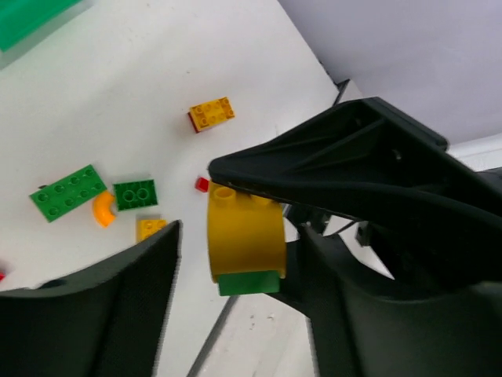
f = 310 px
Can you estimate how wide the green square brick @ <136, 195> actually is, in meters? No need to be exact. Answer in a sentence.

The true width of the green square brick @ <136, 195> is 0.03 meters.

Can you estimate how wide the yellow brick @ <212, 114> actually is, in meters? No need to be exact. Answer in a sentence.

The true width of the yellow brick @ <212, 114> is 0.03 meters.

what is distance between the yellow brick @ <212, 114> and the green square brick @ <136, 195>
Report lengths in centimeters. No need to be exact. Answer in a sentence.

The actual distance between the yellow brick @ <212, 114> and the green square brick @ <136, 195> is close to 15 centimeters.

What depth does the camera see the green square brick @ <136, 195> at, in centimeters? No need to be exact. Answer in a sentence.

The green square brick @ <136, 195> sits 35 centimeters from the camera.

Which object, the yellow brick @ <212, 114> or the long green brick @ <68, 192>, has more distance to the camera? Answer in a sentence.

Comparing how far the yellow brick @ <212, 114> and the long green brick @ <68, 192> are from the camera, the farther is the yellow brick.

